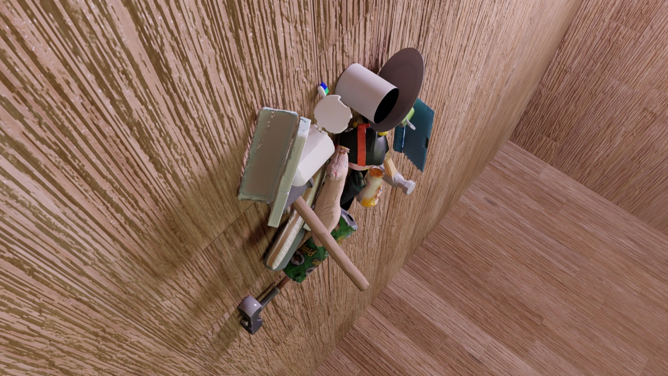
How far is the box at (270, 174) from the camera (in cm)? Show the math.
Edge pixels: (297, 113), (267, 225)
Real span parallel to the image plane ≈ 19.6 cm
Apparent span = √((297 − 267)² + (225 − 113)²) = 116 px
Focal length ≈ 480 px
Depth = focal length × real span / apparent span = 480 × 19.6 / 116 = 81.1 cm
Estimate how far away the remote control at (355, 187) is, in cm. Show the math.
Edge pixels: (359, 170), (347, 210)
Real span parallel to the image plane ≈ 11.1 cm
Apparent span = √((359 − 347)² + (210 − 170)²) = 42 px
Depth = focal length × real span / apparent span = 480 × 11.1 / 42 = 126.9 cm
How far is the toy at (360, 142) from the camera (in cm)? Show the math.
Edge pixels: (338, 144), (388, 144)
Real span parallel to the image plane ≈ 10.9 cm
Apparent span = 388 − 338 = 50 px
Depth = focal length × real span / apparent span = 480 × 10.9 / 50 = 104.6 cm
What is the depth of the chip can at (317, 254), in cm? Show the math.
Edge pixels: (287, 276), (351, 216)
Real span parallel to the image plane ≈ 22.7 cm
Apparent span = √((351 − 287)² + (276 − 216)²) = 88 px
Depth = focal length × real span / apparent span = 480 × 22.7 / 88 = 123.8 cm
